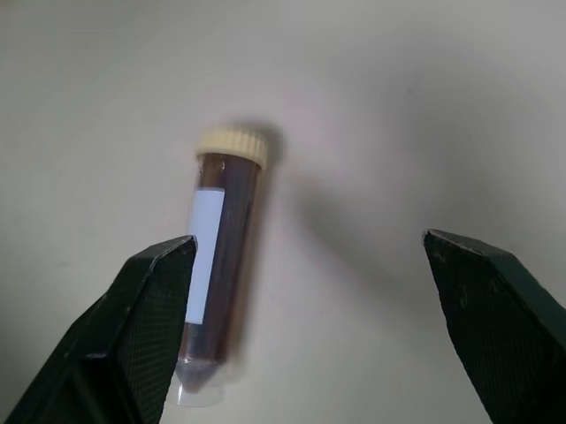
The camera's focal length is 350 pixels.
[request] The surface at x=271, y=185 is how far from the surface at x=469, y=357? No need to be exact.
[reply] 120 mm
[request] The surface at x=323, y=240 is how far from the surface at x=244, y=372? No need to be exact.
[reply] 71 mm
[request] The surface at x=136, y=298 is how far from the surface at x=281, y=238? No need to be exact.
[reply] 111 mm
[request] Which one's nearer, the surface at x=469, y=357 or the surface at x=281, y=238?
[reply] the surface at x=469, y=357
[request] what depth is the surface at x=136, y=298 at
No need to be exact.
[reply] 64 mm
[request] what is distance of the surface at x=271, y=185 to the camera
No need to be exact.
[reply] 177 mm
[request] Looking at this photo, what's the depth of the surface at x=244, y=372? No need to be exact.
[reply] 161 mm
